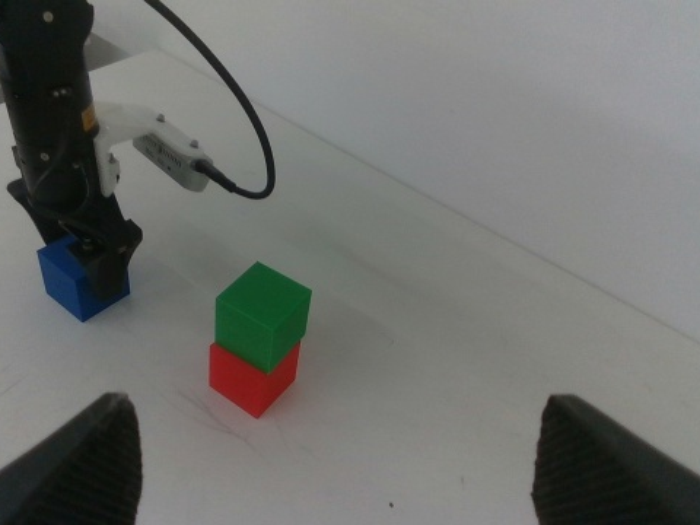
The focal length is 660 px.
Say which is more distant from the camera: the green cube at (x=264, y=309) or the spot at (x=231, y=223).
spot at (x=231, y=223)
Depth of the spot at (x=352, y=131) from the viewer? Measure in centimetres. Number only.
77.1
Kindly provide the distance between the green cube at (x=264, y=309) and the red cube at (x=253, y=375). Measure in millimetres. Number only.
58
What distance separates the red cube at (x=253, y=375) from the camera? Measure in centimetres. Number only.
47.1
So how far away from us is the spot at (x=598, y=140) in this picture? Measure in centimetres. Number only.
60.6
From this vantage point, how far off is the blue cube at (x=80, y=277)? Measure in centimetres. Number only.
50.7
